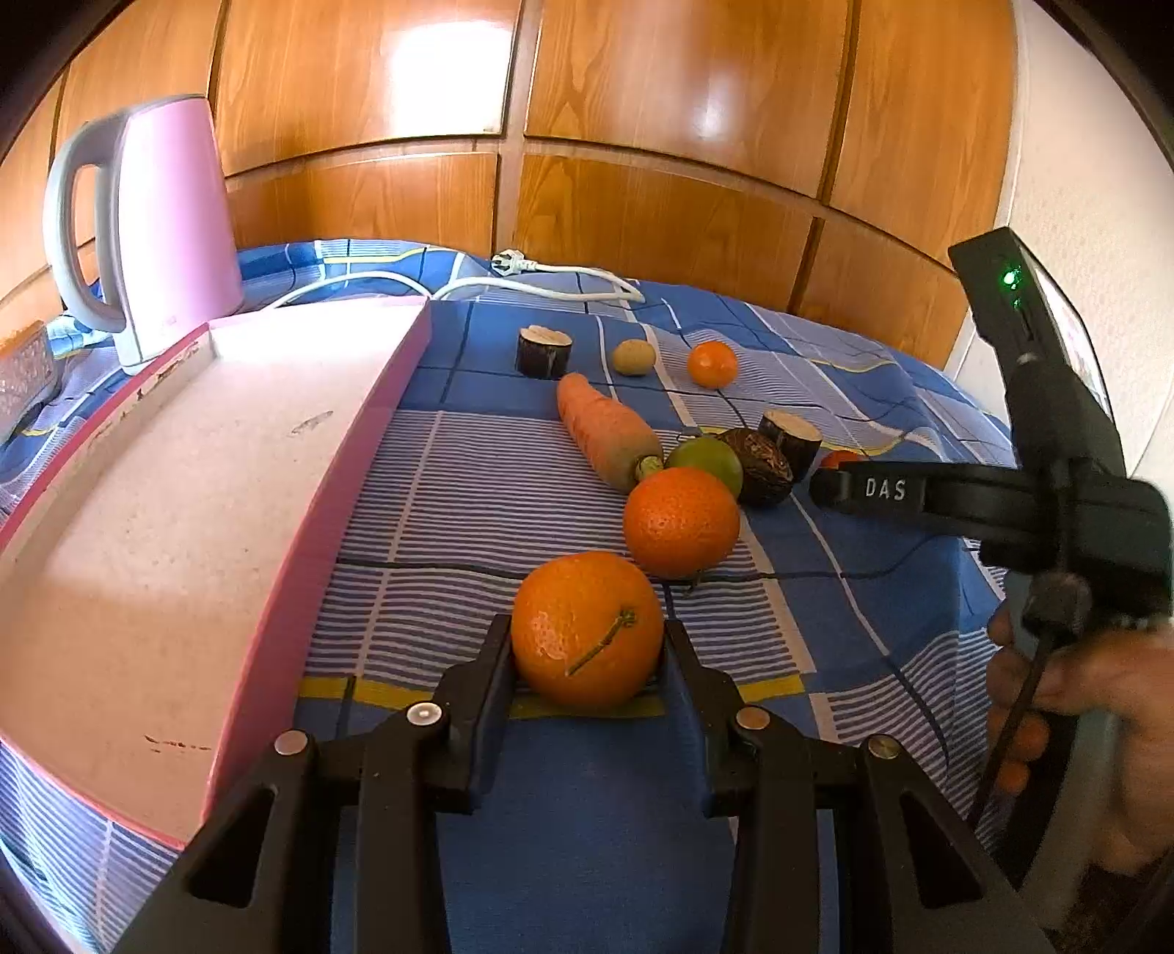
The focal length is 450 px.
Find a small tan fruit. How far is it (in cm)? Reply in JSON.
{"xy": [633, 357], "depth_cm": 27.4}
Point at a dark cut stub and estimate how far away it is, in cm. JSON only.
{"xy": [791, 437], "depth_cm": 20.2}
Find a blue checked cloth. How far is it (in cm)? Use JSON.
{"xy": [588, 823], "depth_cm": 8.7}
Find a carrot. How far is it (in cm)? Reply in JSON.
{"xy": [606, 430], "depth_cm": 18.1}
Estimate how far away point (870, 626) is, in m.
0.143
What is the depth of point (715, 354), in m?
0.276
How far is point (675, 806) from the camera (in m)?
0.092
